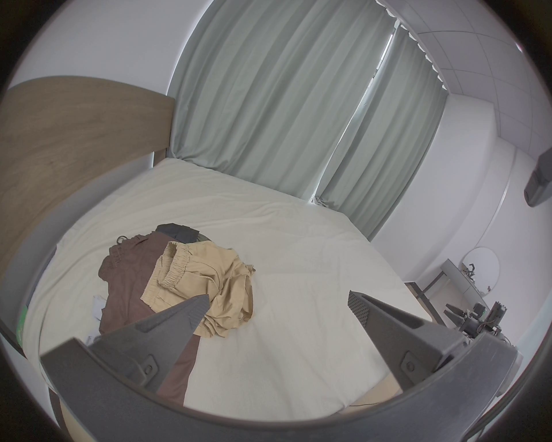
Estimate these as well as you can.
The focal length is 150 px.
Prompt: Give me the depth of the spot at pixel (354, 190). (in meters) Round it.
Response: roughly 1.64 meters

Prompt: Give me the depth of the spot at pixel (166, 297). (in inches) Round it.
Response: roughly 10 inches

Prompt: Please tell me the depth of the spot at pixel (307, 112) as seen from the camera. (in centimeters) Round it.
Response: roughly 106 centimeters

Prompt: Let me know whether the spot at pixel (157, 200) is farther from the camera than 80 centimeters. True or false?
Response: false

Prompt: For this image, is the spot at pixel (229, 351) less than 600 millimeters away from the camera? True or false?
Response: true

